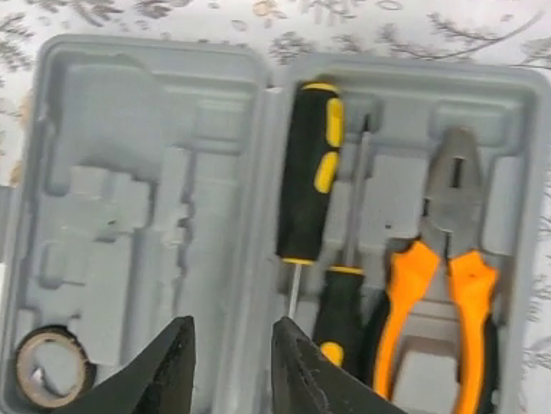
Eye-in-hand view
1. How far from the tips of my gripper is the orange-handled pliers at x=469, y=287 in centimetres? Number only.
14.2
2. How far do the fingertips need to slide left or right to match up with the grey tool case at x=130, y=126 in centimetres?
left by 5.5
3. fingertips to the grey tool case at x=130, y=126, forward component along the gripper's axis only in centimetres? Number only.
16.4
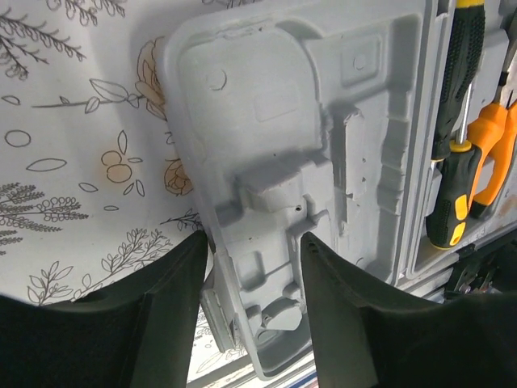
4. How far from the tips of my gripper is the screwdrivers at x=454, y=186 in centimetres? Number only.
15.0
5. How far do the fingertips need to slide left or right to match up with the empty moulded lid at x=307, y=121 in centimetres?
right by 2.5
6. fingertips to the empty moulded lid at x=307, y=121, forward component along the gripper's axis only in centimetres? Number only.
3.4
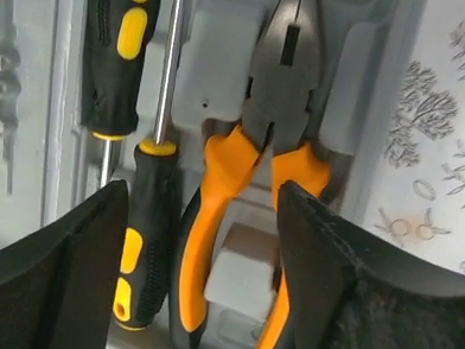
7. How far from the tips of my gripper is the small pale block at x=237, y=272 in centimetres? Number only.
5.1
